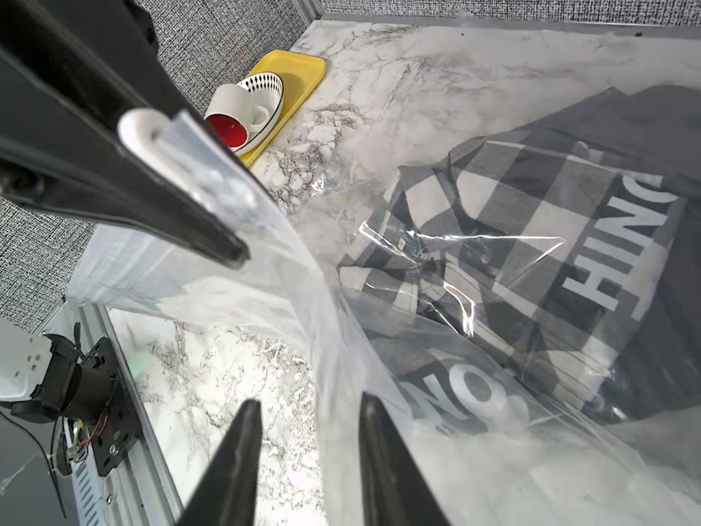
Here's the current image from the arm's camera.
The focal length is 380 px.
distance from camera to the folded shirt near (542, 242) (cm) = 29.9
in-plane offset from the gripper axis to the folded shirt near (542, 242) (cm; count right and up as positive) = (+18.3, -6.9)
